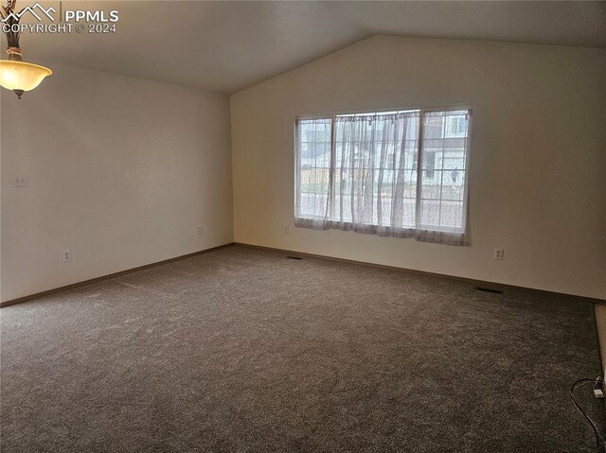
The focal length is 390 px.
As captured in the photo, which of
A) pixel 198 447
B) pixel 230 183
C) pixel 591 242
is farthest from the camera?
pixel 230 183

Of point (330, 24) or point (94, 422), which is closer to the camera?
point (94, 422)

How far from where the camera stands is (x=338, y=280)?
4.37 m

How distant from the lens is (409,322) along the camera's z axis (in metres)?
3.23

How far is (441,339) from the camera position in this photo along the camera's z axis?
293 cm

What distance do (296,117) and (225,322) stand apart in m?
3.06

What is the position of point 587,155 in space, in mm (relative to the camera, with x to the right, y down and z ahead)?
(2580, -644, 3574)

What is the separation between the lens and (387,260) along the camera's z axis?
481cm

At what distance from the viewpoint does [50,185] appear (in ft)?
12.6

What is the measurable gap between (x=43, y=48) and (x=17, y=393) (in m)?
2.82

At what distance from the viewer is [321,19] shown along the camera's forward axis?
151 inches

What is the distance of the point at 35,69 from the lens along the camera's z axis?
2244 millimetres

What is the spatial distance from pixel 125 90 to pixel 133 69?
31 centimetres

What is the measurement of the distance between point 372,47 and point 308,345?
137 inches

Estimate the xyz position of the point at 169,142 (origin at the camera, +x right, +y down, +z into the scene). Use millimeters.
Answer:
(-1689, -1070, 5004)

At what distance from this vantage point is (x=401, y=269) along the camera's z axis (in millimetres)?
4719

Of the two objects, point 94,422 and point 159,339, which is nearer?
point 94,422

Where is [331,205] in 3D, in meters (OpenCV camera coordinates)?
(0.38, -0.27, 5.14)

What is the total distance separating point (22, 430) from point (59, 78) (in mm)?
3200

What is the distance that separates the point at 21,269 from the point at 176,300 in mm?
1470

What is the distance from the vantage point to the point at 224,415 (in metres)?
2.06

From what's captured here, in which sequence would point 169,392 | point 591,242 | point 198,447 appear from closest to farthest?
point 198,447 < point 169,392 < point 591,242

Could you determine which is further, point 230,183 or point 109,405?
point 230,183
